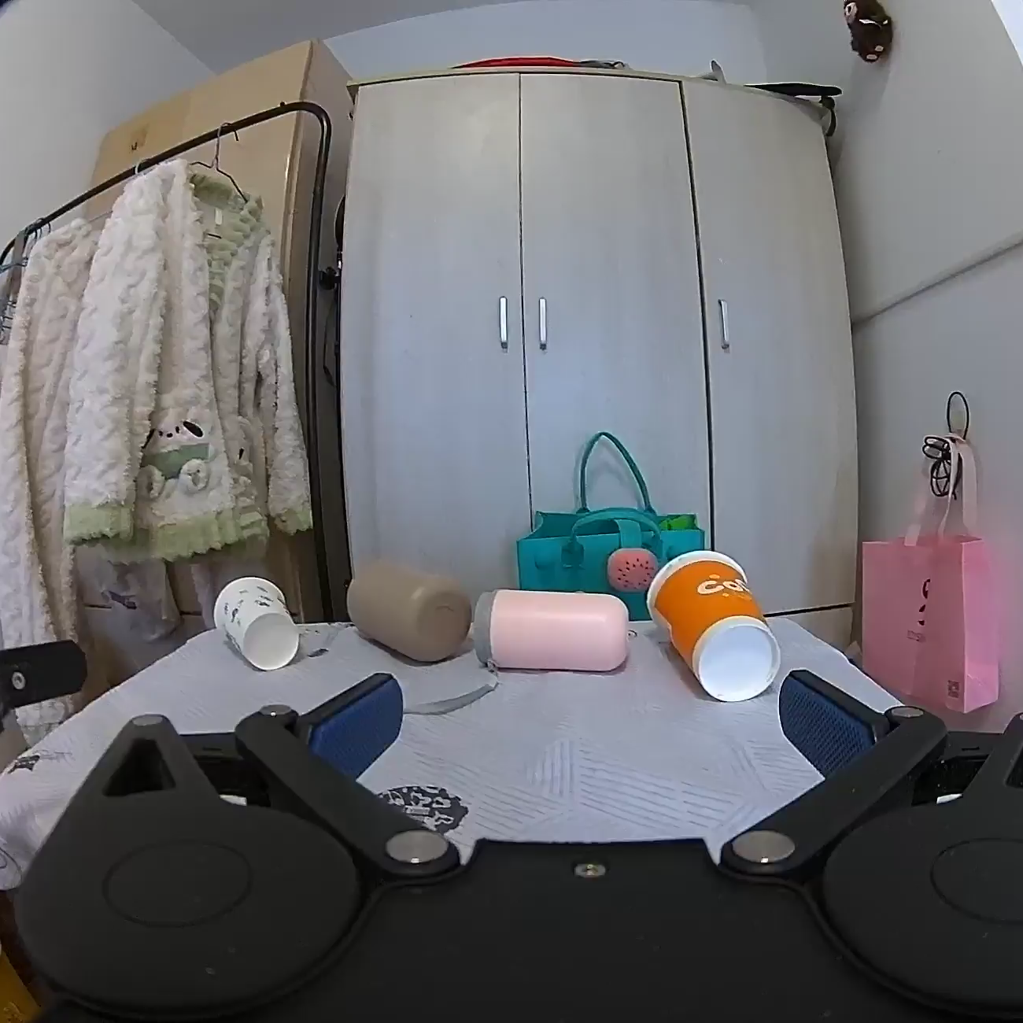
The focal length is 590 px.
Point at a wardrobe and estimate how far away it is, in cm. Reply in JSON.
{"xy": [574, 253], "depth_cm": 102.3}
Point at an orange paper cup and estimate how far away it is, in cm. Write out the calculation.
Position in the image: (700, 598)
Edge pixels: (679, 653), (754, 599)
Span in the image = sqrt((754 - 679)^2 + (653 - 599)^2) = 92 px
Actual span: about 6.6 cm
Distance = focal length * actual span / span in the image = 590 * 6.6 / 92 = 42.3 cm
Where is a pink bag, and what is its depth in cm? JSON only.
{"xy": [928, 602], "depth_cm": 83.9}
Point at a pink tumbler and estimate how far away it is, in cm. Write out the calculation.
Position in the image: (534, 630)
Edge pixels: (472, 628), (627, 633)
Span in the image = sqrt((627 - 472)^2 + (633 - 628)^2) = 155 px
Actual span: about 11.8 cm
Distance = focal length * actual span / span in the image = 590 * 11.8 / 155 = 44.9 cm
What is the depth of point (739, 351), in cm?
109.8
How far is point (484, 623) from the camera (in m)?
0.435
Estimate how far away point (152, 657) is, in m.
1.128
